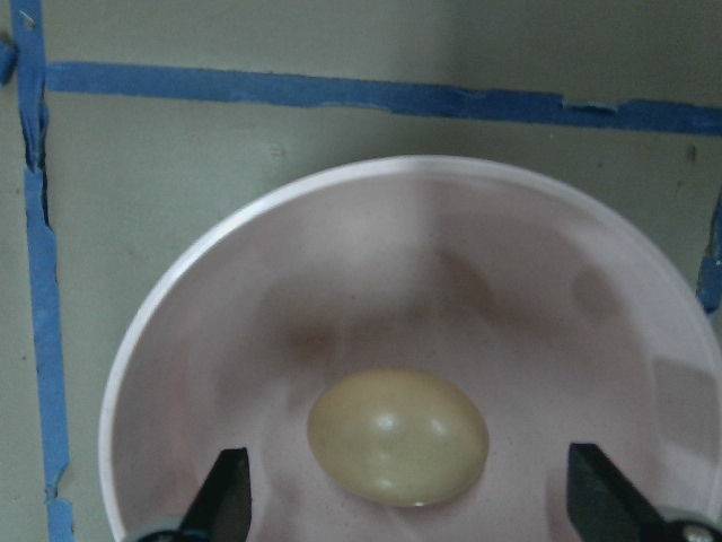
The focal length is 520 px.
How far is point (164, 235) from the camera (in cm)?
18.1
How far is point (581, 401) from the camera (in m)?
0.163
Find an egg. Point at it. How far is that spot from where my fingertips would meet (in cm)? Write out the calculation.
Where the fingertips would meet: pixel (404, 460), depth: about 16.0 cm
Egg: pixel (397, 435), depth: about 15.3 cm
Forward = object depth - fingertip depth = 15.3 - 16.0 = -0.7 cm
Right of the fingertips: about -0.3 cm
Down from the fingertips: about -1.0 cm
Distance = sqrt(forward^2 + right^2 + down^2) = sqrt((-0.7)^2 + (-0.3)^2 + (-1.0)^2) = 1.3 cm
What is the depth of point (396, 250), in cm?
17.0
